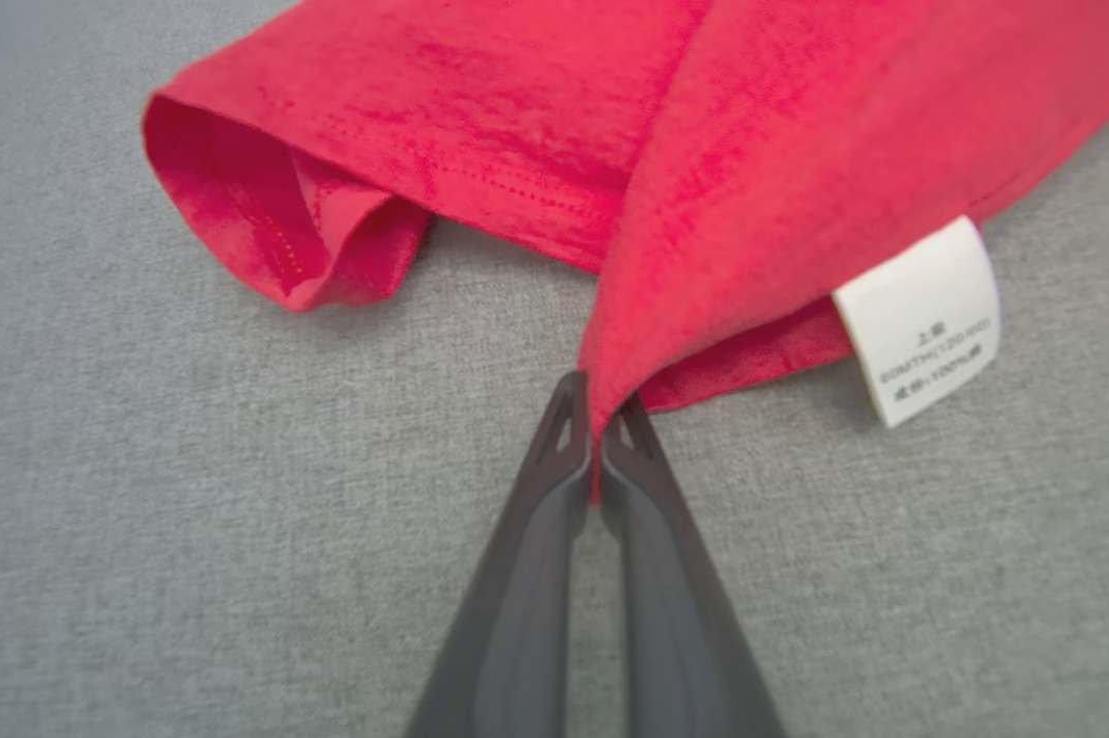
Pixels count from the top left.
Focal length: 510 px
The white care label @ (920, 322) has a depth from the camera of 9.0 centimeters.
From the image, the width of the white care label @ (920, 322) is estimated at 2.9 centimeters.
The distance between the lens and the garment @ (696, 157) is 9.5 centimeters.
